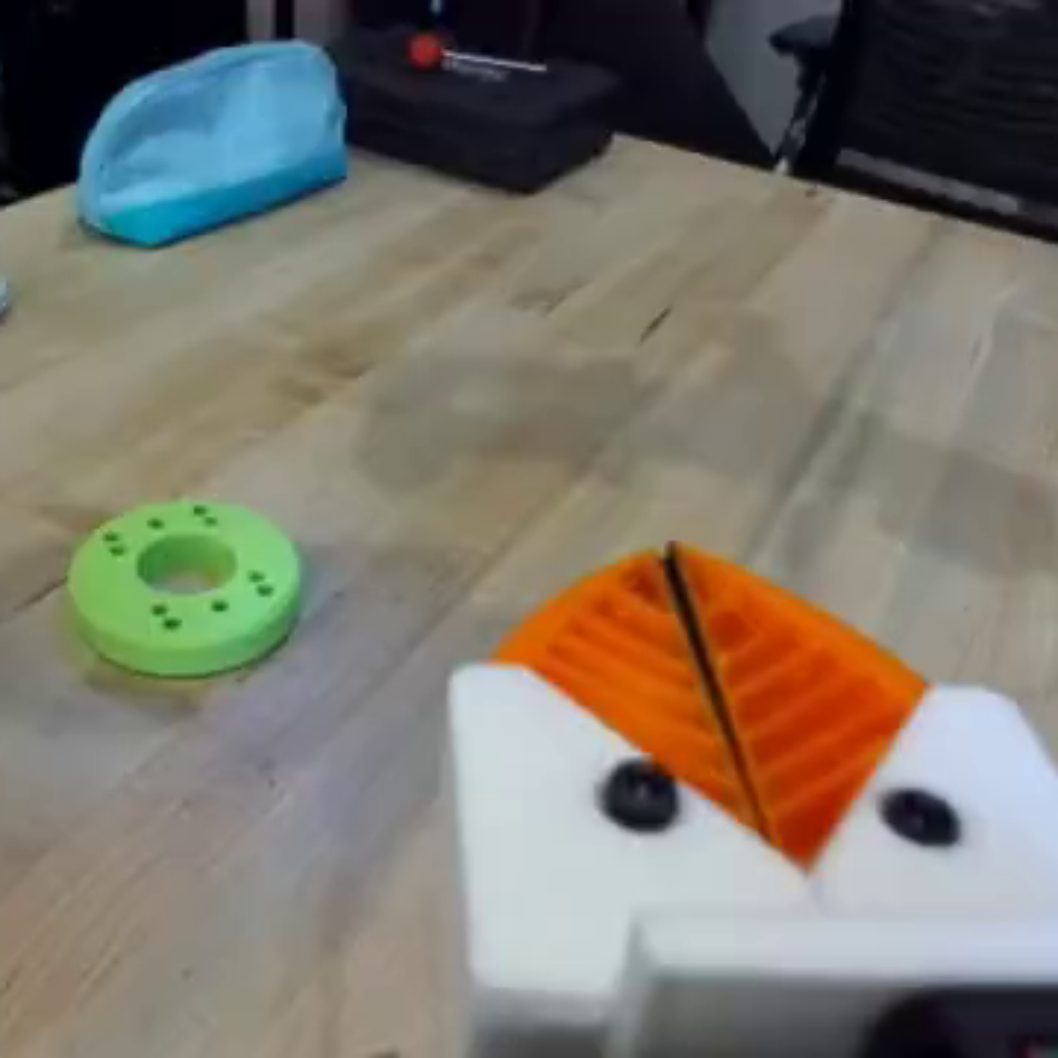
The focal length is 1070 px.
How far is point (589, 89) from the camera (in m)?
0.838
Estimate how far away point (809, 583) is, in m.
0.464
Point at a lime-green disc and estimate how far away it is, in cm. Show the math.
Position in the image: (186, 568)
Edge pixels: (69, 587), (298, 587)
Apparent size = 298 - 69 = 229 px
True size: about 8.5 cm
Depth = focal length * true size / apparent size = 1070 * 8.5 / 229 = 39.7 cm
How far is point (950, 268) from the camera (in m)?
0.764
